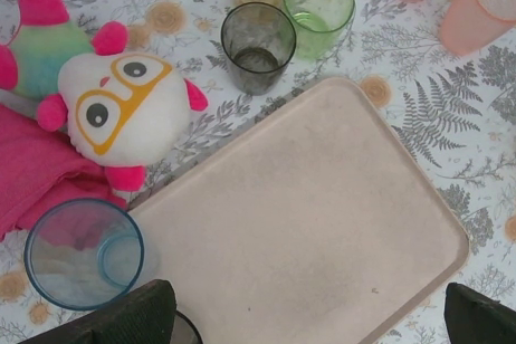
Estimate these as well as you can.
fingertip-to-pink towel at x=1, y=179 lateral offset:
left: 26.8 centimetres
the pink towel at x=1, y=179 forward separation from the jaw tips along the tool axis:
19.6 centimetres
